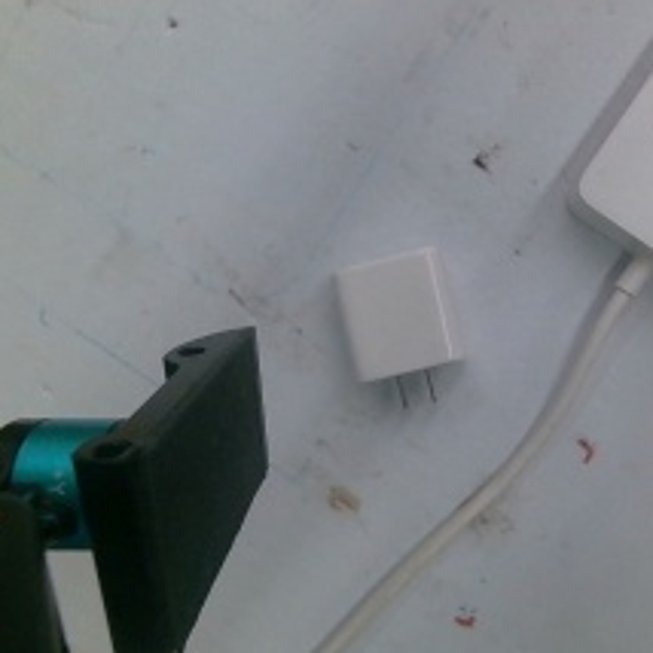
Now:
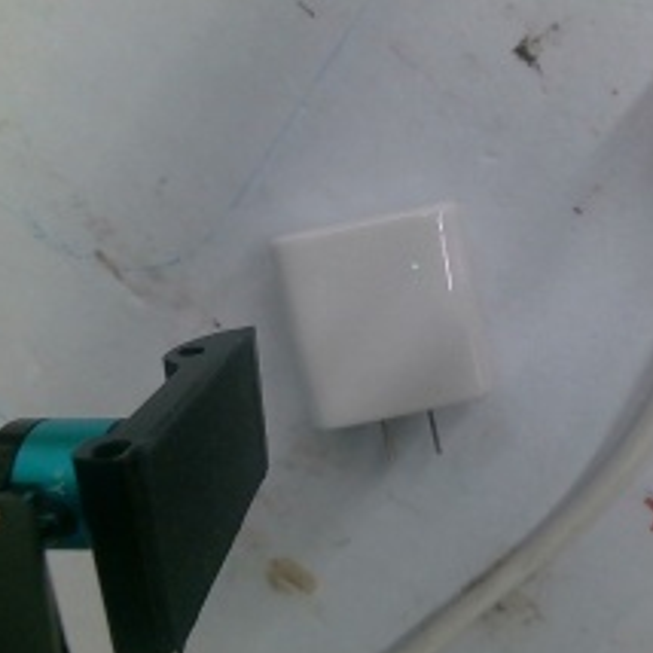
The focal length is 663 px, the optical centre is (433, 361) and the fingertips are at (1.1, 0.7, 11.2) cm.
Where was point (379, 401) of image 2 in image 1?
[395, 367]
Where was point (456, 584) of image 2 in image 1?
[453, 503]
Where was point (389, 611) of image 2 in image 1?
[408, 524]
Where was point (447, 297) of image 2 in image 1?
[434, 301]
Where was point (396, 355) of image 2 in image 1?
[404, 338]
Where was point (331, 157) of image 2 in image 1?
[367, 227]
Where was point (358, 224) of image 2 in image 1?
[382, 261]
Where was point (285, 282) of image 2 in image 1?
[340, 298]
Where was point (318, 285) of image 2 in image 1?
[359, 298]
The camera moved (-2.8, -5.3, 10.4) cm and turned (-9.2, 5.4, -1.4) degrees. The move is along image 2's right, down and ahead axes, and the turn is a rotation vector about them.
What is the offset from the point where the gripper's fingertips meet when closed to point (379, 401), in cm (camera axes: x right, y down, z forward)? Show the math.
Same point in image 1: (395, 367)
Lens distortion: small
Without the rotation = (395, 367) rotated by (9.2, -5.4, 1.4) degrees = (332, 257)
Disparity in y = 257 - 401 = -144 px
Pixels from centre = 257 - 361 = -104 px
Depth = (focal length * move down - pixels from centre * move ahead) / disparity = (663 * (-5.3) - (-104) * 10.4) / (-144) = (-3513.9 - (-1081.6)) / (-144) = -2432.3 / (-144) = 16.9 cm
Right of the camera = (x - centre x) * depth / focal length = (379 - 433) * 16.9 / 663 = -1.4 cm
Down from the camera = (y - centre y) * depth / focal length = (401 - 361) * 16.9 / 663 = 1.0 cm
From the fingertips = (right, down, depth) - fingertips = (-1.4, 1.0, 16.9) - (1.1, 0.7, 11.2) = (-2.5, 0.3, 5.7) cm
Is that point where the fingertips would close? no
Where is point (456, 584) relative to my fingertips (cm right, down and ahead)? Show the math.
Same point in image 1: (453, 503)
Lens distortion: small
Without the rotation = (453, 503) rotated by (9.2, -5.4, 1.4) degrees = (388, 394)
Disparity in y = 394 - 584 = -190 px
Pixels from centre = 394 - 361 = 33 px
Depth = (focal length * move down - pixels from centre * move ahead) / disparity = (663 * (-5.3) - 33 * 10.4) / (-190) = (-3513.9 - 343.2) / (-190) = -3857.1 / (-190) = 20.3 cm
Right of the camera = (x - centre x) * depth / focal length = (456 - 433) * 20.3 / 663 = 0.7 cm
Down from the camera = (y - centre y) * depth / focal length = (584 - 361) * 20.3 / 663 = 6.8 cm
From the fingertips = (right, down, depth) - fingertips = (0.7, 6.8, 20.3) - (1.1, 0.7, 11.2) = (-0.4, 6.1, 9.1) cm
Is that point where the fingertips would close? no
